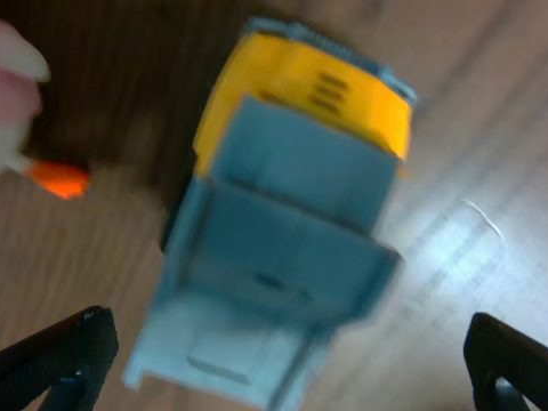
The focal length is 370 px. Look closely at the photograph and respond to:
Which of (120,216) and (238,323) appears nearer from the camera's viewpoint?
(238,323)

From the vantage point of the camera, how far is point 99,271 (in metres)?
0.161

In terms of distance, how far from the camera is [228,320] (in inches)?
3.66

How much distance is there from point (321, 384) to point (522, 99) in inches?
5.97

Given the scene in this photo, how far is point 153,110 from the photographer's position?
139 mm

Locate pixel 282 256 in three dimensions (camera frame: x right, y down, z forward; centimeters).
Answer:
(0.2, 1.1, 8.0)

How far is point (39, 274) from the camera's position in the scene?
0.162 meters

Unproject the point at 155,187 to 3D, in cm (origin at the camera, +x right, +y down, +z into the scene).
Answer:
(-4.7, -0.7, 14.9)

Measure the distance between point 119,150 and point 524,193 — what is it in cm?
16.3

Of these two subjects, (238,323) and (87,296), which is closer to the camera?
(238,323)

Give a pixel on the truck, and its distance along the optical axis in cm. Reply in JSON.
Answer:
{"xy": [283, 217], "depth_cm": 7.8}

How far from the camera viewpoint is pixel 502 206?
149 millimetres

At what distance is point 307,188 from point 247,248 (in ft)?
0.062

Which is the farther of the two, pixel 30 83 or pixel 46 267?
pixel 46 267

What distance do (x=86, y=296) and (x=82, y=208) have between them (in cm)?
4.1

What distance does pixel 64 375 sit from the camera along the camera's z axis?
79mm

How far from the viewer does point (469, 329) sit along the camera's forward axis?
0.092 m

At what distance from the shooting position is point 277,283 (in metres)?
0.083
